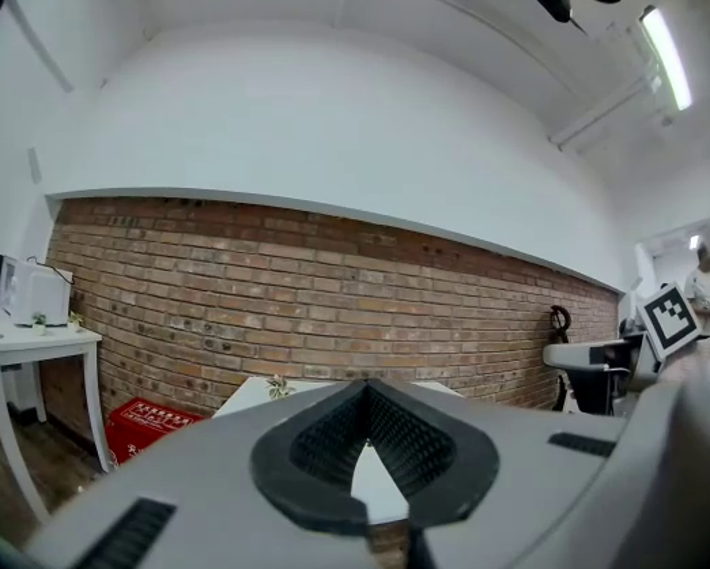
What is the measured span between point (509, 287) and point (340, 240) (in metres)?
1.003

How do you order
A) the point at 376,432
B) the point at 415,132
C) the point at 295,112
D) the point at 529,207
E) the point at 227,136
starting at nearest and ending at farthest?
1. the point at 376,432
2. the point at 227,136
3. the point at 295,112
4. the point at 415,132
5. the point at 529,207

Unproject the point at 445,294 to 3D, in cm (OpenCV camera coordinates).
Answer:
(43.4, 5.2, 93.5)

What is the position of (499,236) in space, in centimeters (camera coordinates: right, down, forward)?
(72.9, -23.7, 88.2)

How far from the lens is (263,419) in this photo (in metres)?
0.065

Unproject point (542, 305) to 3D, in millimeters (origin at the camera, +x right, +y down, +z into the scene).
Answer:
(1251, 159, 1086)

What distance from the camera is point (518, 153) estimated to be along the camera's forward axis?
1.025 meters

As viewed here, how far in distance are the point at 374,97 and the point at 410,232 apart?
2.469ft

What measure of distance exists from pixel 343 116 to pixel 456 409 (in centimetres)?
109.6

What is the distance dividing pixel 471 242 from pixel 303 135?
36.14 inches

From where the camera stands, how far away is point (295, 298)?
0.798 m

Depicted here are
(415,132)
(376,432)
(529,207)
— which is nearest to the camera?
(376,432)

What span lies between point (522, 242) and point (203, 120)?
1.729 metres

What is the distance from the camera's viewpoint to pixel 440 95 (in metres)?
0.930

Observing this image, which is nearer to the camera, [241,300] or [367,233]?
[241,300]

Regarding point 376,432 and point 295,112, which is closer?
point 376,432

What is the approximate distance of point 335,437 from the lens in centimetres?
7.4

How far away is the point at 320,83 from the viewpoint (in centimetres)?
78.3

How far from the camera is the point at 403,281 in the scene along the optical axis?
0.898 meters

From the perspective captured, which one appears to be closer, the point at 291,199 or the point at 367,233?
the point at 291,199

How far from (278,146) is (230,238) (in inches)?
16.97

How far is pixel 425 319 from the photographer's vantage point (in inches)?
35.31

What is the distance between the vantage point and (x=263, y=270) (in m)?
0.786
